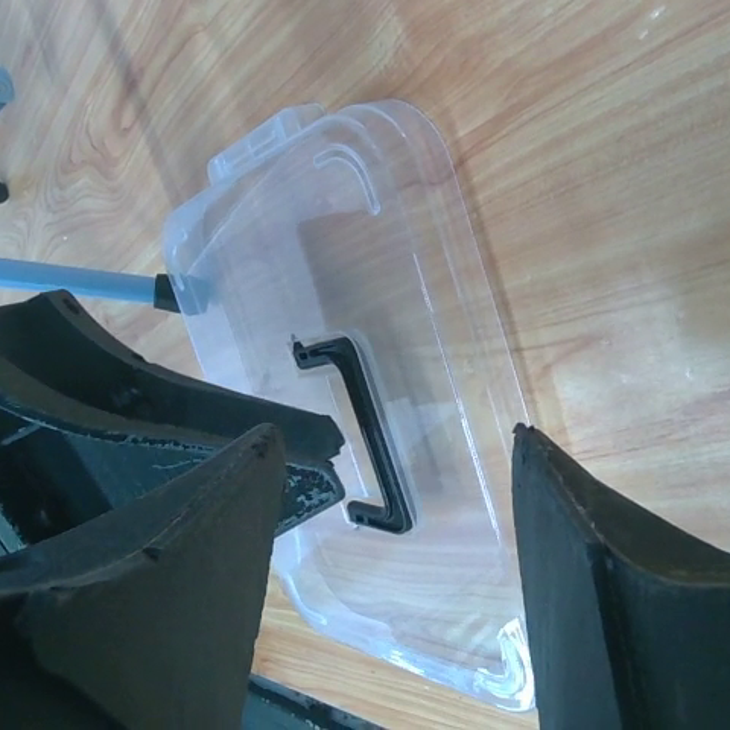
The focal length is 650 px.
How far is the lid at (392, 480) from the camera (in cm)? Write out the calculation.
True span ≈ 25.3 cm
Edge pixels: (277, 114), (458, 688)
Apparent span = √((458 − 277)² + (688 − 114)²) = 602 px
Distance from the camera = focal length × true span ÷ apparent span = 650 × 25.3 ÷ 602 = 27.3 cm
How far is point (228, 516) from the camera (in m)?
0.11
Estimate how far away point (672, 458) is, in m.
0.18
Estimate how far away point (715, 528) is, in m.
0.18
